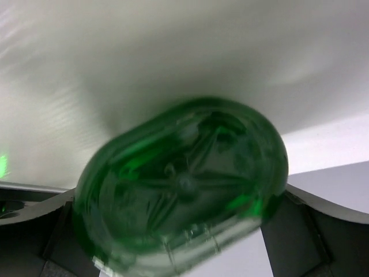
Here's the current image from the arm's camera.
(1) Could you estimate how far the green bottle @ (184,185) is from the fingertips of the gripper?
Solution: That's about 58 mm.
